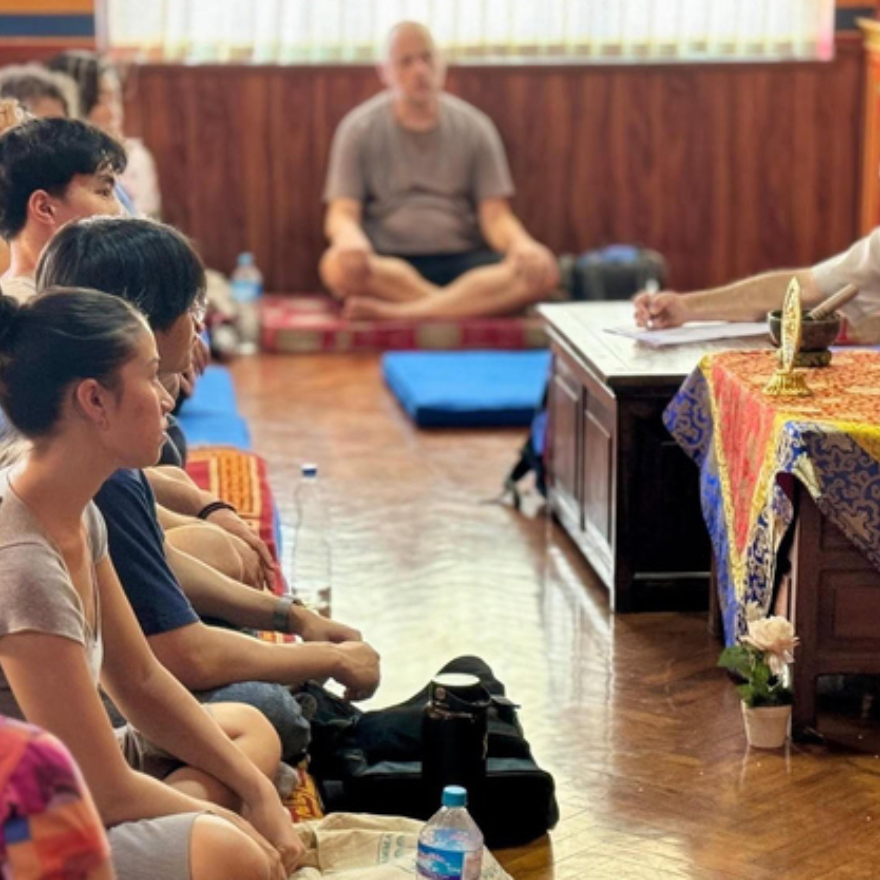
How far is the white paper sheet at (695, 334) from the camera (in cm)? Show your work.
Edge pixels: (606, 334), (767, 329)
Actual span: about 37.0 cm
Span in pixels = sqrt((767 - 606)^2 + (334 - 329)^2) = 161 px
Focal length: about 2180 px
Distance = focal length * actual span / span in pixels = 2180 * 37.0 / 161 = 501.0 cm
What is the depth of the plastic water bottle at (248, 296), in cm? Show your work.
Edge pixels: (246, 251), (246, 353)
Actual span: about 36.8 cm
Span in pixels = 353 - 251 = 102 px
Distance = focal length * actual span / span in pixels = 2180 * 36.8 / 102 = 786.5 cm
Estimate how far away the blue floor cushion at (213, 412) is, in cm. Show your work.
Edge pixels: (213, 364), (213, 446)
Actual span: about 22.4 cm
Span in pixels = 446 - 364 = 82 px
Distance = focal length * actual span / span in pixels = 2180 * 22.4 / 82 = 595.5 cm
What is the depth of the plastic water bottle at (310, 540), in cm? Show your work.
Edge pixels: (310, 463), (310, 610)
Actual span: about 34.8 cm
Span in pixels = 610 - 463 = 147 px
Distance = focal length * actual span / span in pixels = 2180 * 34.8 / 147 = 516.1 cm
